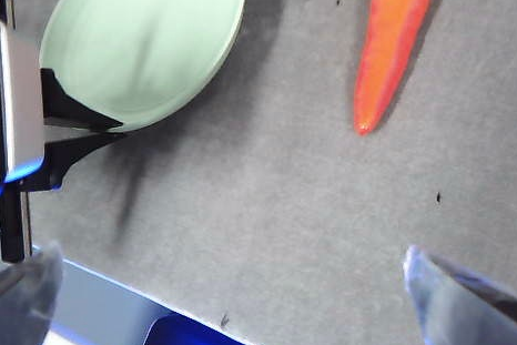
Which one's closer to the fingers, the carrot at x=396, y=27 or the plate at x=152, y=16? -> carrot
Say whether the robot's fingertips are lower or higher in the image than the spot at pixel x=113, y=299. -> higher
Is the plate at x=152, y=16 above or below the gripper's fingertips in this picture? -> above
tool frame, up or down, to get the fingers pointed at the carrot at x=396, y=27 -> up
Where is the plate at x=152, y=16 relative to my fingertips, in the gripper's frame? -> 74 mm to the left, then 35 mm up, then 337 mm forward
